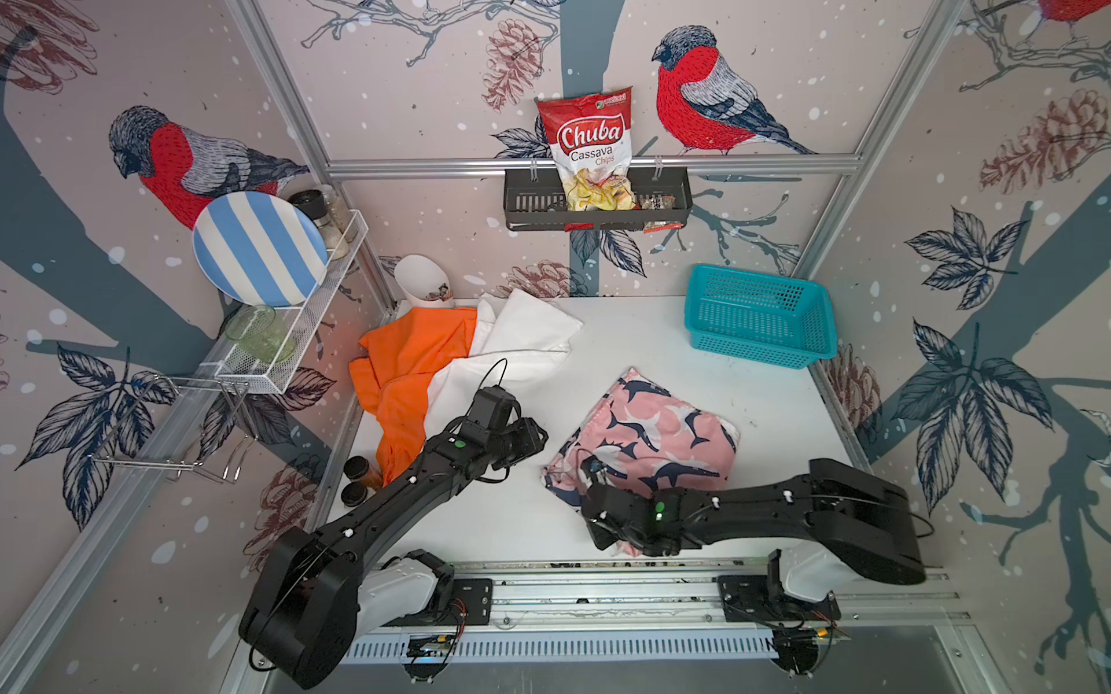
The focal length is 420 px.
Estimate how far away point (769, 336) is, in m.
1.15
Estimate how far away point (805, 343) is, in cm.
110.5
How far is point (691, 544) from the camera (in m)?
0.58
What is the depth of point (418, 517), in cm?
53.0
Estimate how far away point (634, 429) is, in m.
0.97
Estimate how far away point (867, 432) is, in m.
0.97
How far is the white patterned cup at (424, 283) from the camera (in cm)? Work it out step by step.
Real size ≈ 12.1 cm
Edges: (408, 299), (439, 267)
Size in pixels = √((439 − 408)² + (299 − 267)²) = 45 px
Depth = focal length × real size ÷ size in pixels = 420 × 12.1 ÷ 45 = 112.9 cm
